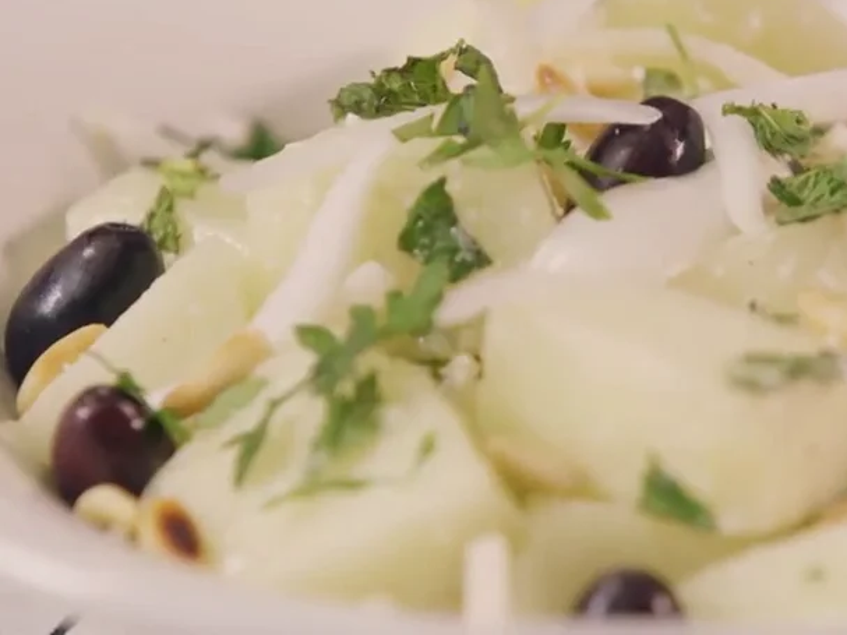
The object referred to as the chopped parsley at pixel [345, 373] is roughly 1 inch long.
Along the camera's viewing axis, the diced melon cube at pixel [155, 335] is 9 inches out.
The depth of the toasted pine nut at pixel [219, 373] is 8 inches.
The distance separating the chopped parsley at pixel [345, 373] and the black olive at pixel [106, 443] is roughly 1 inch.
